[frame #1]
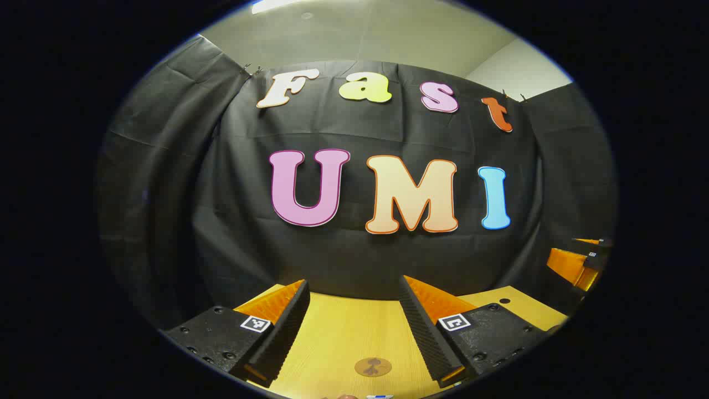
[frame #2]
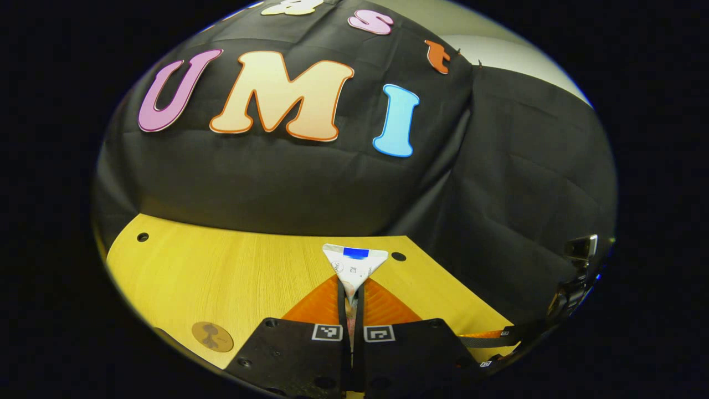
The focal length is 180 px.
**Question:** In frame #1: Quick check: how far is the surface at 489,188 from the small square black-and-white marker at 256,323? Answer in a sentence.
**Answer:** I'd say 79.8 cm.

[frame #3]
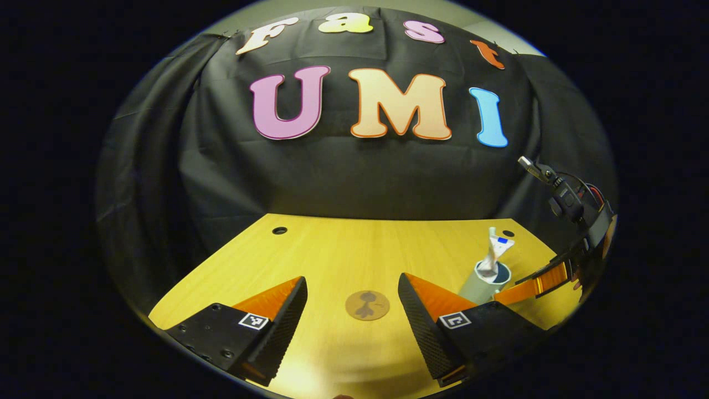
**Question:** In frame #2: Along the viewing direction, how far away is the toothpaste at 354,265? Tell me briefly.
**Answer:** Depth: 12.7 cm.

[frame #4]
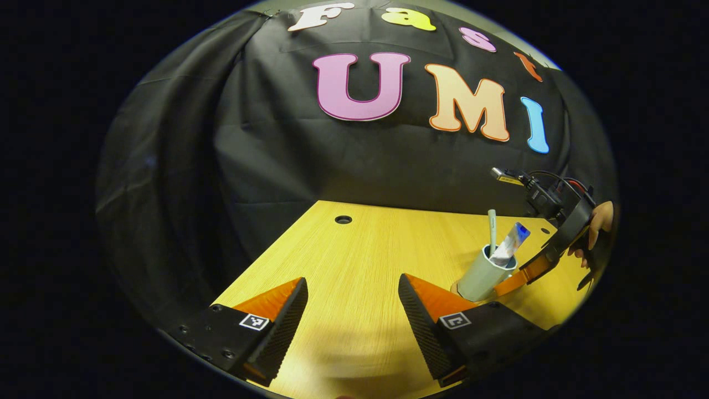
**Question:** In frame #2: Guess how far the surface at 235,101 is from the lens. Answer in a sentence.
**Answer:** The camera is 31.5 cm from the surface at 235,101.

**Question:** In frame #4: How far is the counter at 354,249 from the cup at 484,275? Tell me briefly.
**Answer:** Just about 30.1 cm.

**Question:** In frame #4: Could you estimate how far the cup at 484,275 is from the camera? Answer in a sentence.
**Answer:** I'd estimate 21.4 cm.

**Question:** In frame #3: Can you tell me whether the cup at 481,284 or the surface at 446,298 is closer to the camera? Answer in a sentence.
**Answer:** The surface at 446,298 is nearer.

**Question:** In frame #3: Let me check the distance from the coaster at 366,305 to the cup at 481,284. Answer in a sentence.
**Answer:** I'd say 21.5 cm.

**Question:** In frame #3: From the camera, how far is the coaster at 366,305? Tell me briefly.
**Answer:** Somewhere near 28.5 cm.

